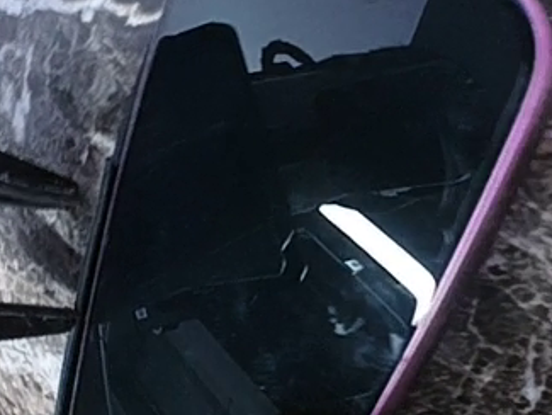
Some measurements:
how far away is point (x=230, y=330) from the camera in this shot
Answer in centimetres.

10.3

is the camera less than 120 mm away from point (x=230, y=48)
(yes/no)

yes

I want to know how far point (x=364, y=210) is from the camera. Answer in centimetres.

8.6

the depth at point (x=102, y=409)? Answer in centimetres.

13.0

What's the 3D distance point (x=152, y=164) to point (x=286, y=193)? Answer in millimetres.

31

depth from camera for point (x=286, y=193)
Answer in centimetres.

9.3

